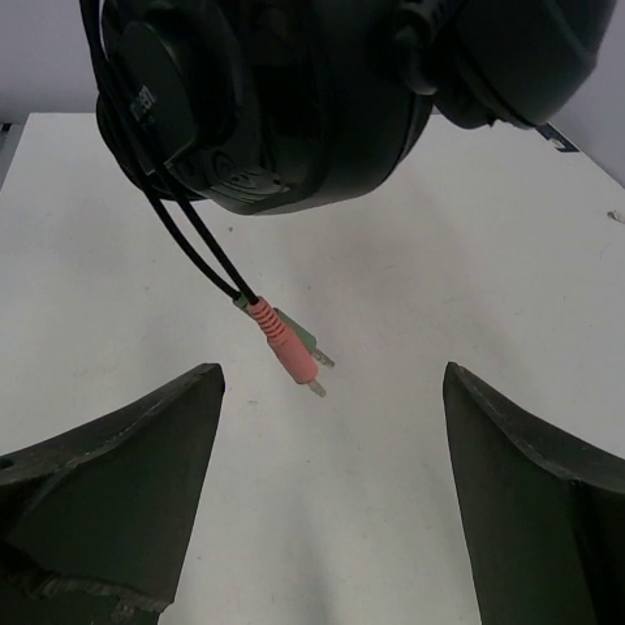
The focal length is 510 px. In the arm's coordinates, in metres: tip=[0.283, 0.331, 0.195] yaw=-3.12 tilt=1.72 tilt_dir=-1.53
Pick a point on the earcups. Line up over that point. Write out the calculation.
Earcups: pixel (287, 104)
Spot straight below the gripper: (287, 596)
Gap right in the picture ≈ -0.018 m
Gap up in the picture ≈ -0.011 m, ignoring height (the point only appears above the landing spot because of the viewpoint)
Picture right, in the arm's axes = (cos(yaw), sin(yaw)) = (cos(-3.12), sin(-3.12)) = (-1.000, -0.022)
Picture up, in the arm's axes = (-sin(yaw), cos(yaw)) = (0.022, -1.000)
Move = gap right × picture right + gap up × picture up = -0.018 × (-1.000, -0.022) + (-0.011) × (0.022, -1.000) = (0.018, 0.011) m
Goal = tip + move = (0.283, 0.331) + (0.018, 0.011) = (0.301, 0.342) m
Distance to move = √(0.018² + 0.011²) = 0.021 m
Lined up to begin with (within 0.02 m)? 0.021 ≥ 0.02, so no
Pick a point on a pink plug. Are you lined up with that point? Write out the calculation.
Pink plug: pixel (284, 343)
Spot straight below the gripper: (287, 596)
Gap right in the picture ≈ -0.015 m
Gap up in the picture ≈ 0.007 m
Picture right, in the arm's axes = (cos(yaw), sin(yaw)) = (cos(-3.12), sin(-3.12)) = (-1.000, -0.022)
Picture up, in the arm's axes = (-sin(yaw), cos(yaw)) = (0.022, -1.000)
Move = gap right × picture right + gap up × picture up = -0.015 × (-1.000, -0.022) + 0.007 × (0.022, -1.000) = (0.015, -0.007) m
Goal = tip + move = (0.283, 0.331) + (0.015, -0.007) = (0.298, 0.324) m
Distance to move = √(0.015² + (-0.007)²) = 0.017 m
Lined up (within 0.02 m)? 0.017 < 0.02, so yes
